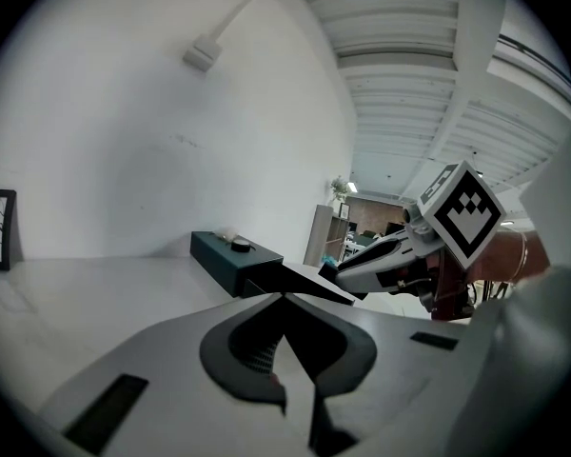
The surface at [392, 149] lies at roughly 208.6 centimetres from the camera.
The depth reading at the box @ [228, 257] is 27.9 centimetres.
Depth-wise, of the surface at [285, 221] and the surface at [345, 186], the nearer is the surface at [285, 221].
